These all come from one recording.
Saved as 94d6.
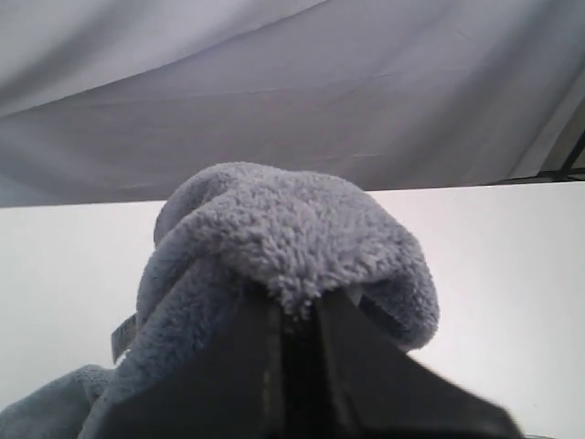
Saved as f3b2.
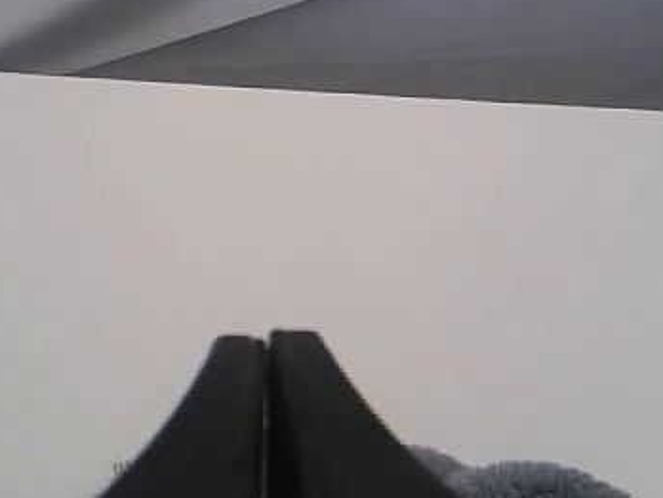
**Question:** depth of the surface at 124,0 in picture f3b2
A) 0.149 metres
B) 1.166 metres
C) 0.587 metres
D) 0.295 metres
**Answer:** B)

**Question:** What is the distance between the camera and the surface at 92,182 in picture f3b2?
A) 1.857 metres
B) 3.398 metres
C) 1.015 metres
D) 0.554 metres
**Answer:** D)

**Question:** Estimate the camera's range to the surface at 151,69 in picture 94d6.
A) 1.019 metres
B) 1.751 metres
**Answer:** A)

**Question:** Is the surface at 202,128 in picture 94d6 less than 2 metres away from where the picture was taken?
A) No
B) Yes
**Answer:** B)

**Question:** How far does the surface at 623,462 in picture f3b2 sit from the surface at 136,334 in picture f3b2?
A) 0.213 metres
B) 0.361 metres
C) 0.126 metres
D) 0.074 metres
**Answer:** A)

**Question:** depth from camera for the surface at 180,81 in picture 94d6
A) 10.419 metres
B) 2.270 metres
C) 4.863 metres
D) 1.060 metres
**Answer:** D)

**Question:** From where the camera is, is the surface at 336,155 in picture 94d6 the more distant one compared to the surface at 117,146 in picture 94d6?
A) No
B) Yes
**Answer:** B)

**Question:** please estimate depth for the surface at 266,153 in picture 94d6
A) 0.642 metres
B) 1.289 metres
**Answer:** B)

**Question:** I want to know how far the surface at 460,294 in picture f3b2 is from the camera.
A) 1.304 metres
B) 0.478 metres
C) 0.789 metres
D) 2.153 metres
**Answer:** B)

